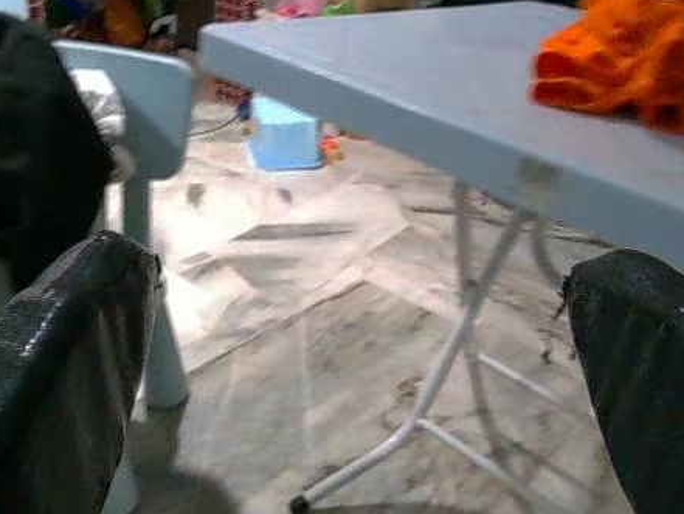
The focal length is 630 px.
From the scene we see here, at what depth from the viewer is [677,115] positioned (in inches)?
20.26

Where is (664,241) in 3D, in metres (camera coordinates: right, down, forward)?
(0.204, -0.010, 0.404)

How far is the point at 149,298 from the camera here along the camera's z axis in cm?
9.6

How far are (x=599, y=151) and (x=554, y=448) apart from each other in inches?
35.29

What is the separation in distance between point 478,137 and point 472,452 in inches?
25.77

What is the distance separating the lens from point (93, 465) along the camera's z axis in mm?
75

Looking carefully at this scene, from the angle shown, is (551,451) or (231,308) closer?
(551,451)

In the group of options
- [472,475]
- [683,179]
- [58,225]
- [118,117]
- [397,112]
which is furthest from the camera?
[472,475]

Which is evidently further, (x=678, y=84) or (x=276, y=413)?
(x=276, y=413)

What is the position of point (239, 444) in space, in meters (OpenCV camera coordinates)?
(-0.189, 0.342, 1.132)

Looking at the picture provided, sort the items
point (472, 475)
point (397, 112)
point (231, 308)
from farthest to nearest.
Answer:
1. point (231, 308)
2. point (472, 475)
3. point (397, 112)

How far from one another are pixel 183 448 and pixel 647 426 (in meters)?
1.125

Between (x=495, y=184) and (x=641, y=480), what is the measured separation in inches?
15.89

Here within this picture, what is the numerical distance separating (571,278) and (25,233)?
0.662 meters

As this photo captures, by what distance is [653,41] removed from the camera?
0.501m

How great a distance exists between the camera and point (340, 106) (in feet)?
1.813

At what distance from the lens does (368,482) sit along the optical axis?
109.1 centimetres

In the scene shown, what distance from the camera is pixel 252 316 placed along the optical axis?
1.462m

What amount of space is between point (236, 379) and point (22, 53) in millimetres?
783

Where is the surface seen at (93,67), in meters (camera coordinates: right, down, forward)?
(-0.372, -0.283, 0.908)

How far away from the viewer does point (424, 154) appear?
1.671 ft

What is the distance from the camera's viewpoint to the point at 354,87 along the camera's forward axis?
0.537 metres
